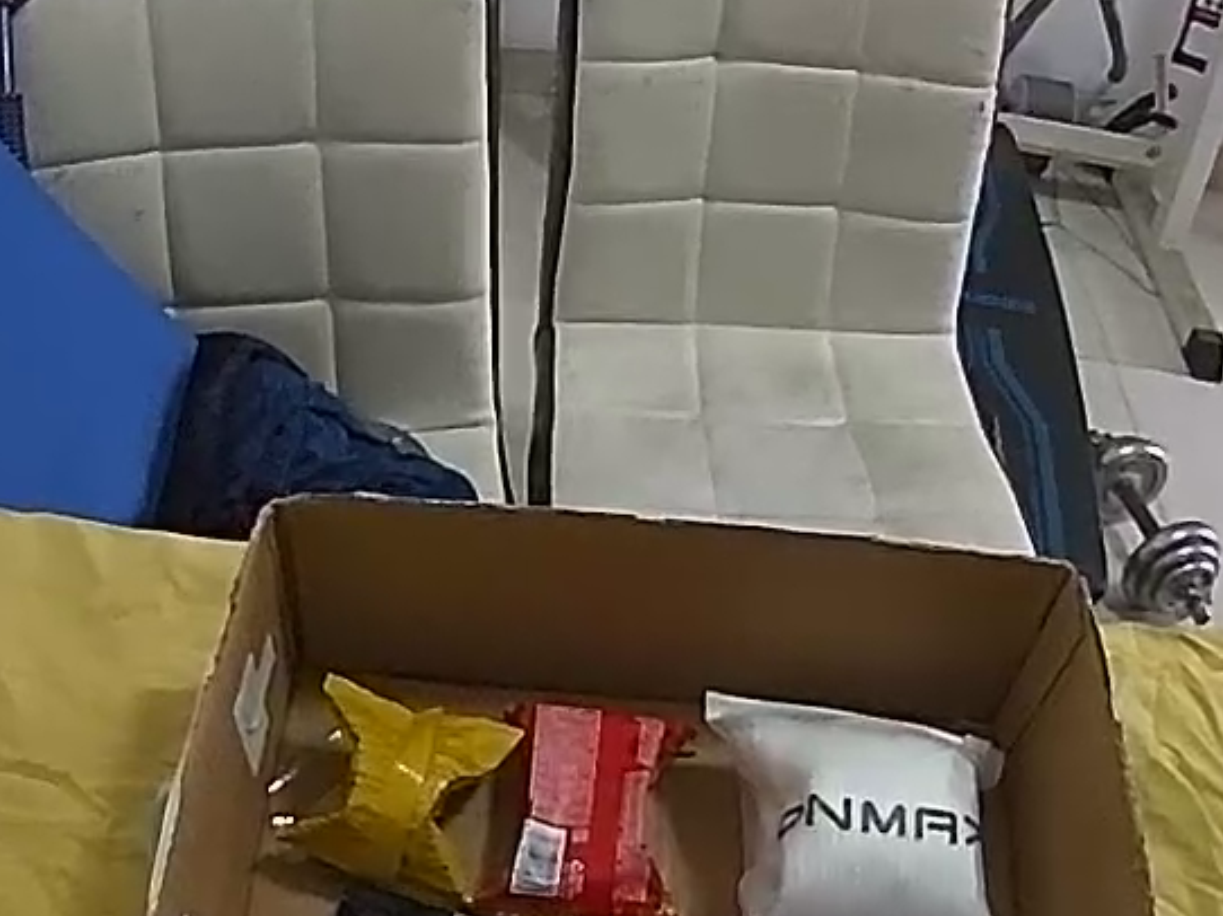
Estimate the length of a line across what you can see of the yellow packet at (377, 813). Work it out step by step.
Actual span ≈ 7.1 cm
Edge pixels: (355, 878), (414, 708)
Span in the image = √((414 - 355)² + (878 - 708)²) = 180 px
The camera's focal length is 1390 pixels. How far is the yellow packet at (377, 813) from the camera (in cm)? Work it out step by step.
Distance from the camera = focal length · actual span / span in the image = 1390 · 7.1 / 180 = 54.8 cm
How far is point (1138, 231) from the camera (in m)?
2.18
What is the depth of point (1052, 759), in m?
0.53
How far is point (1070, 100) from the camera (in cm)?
212.0
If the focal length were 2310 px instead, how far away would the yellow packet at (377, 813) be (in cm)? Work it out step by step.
Distance from the camera = focal length · actual span / span in the image = 2310 · 7.1 / 180 = 91.1 cm
